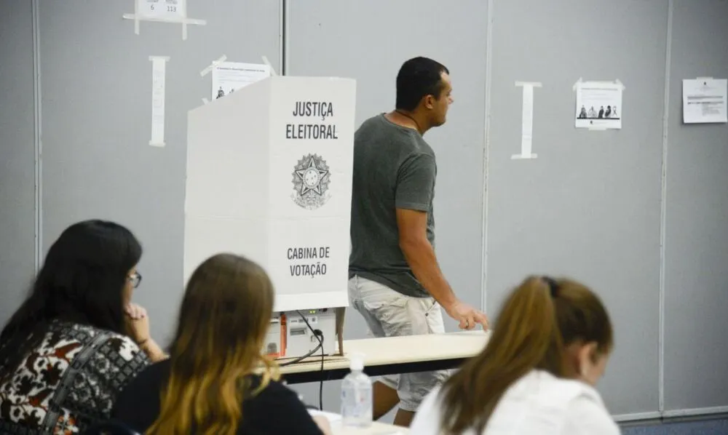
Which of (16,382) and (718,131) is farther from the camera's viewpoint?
(718,131)

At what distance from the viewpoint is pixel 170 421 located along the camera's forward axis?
11.7 feet

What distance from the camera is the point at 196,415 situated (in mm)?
3543

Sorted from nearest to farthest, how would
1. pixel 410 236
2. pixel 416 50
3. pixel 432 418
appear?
pixel 432 418, pixel 410 236, pixel 416 50

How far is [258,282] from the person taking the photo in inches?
148

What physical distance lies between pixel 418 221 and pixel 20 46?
1966mm

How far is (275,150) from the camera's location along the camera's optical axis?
5676 mm

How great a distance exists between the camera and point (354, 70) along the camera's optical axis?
8.80 metres

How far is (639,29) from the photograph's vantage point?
9.84 metres

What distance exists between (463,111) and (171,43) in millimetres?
1664

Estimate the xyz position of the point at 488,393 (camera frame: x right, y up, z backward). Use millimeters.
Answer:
(226, -321, -3508)

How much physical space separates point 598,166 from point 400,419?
116 inches

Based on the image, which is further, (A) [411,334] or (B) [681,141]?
(B) [681,141]

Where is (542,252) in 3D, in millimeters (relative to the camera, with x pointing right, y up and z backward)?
(892, -173, -9617)

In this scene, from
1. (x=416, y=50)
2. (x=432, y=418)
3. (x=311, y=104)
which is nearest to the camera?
(x=432, y=418)

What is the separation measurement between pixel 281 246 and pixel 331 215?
0.26m

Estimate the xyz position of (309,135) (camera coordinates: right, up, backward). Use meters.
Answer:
(-0.17, 0.25, -5.81)

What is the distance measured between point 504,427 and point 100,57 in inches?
193

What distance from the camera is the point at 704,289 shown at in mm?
10195

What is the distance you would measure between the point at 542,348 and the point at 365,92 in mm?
5432

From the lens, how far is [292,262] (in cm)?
582

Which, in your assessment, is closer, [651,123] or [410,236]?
[410,236]

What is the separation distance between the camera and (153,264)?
8328mm
